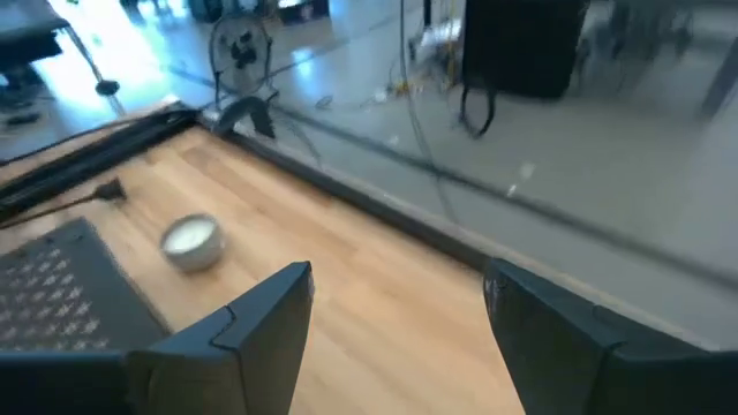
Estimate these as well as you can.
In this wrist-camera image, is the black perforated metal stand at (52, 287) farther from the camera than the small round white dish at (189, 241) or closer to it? Closer
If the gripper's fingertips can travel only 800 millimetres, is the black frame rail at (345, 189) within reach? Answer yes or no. Yes
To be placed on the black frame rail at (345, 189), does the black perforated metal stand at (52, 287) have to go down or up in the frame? Up
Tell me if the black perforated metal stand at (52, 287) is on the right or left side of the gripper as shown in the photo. Left
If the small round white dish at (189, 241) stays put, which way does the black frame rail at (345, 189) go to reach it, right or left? Left
